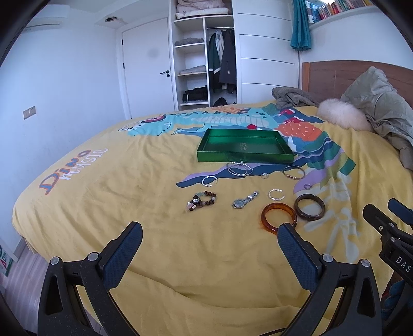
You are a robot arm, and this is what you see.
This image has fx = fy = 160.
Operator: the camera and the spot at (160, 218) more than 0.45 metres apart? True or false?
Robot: false
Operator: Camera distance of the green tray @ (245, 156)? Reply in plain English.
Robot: 0.46 metres from the camera.
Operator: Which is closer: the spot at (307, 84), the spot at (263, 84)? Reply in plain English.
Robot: The spot at (307, 84).
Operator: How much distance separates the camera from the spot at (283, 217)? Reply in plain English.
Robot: Looks like 0.29 metres.
